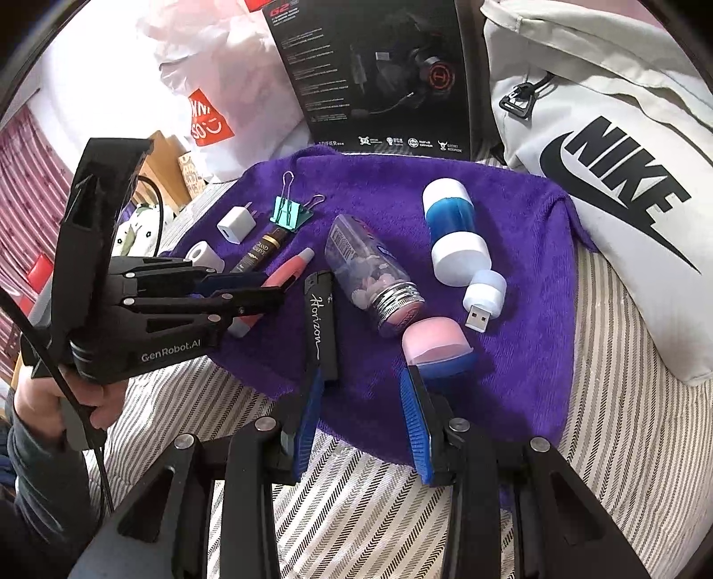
(1) Which is nearer to the camera, would you say: the surface at (584,220) or the surface at (334,518)?
Solution: the surface at (334,518)
(2) What depth does the camera see the surface at (428,92) at? (in cm)
Solution: about 20.5 cm
(3) The surface at (196,397): more than 10 cm from the lens or not?
Solution: yes
(4) Quick check: how far is the surface at (584,220) from the surface at (196,397)? (in cm)
Solution: about 31.9 cm
(5) What depth would a depth sensor at the camera report for the surface at (328,371)? (in cm)
Solution: about 14.8 cm
(6) does the surface at (147,174) exceed 50 cm in distance from the camera
Solution: yes
(7) Estimate the distance from the camera to the surface at (378,274). (in cm)
Solution: about 15.1 cm
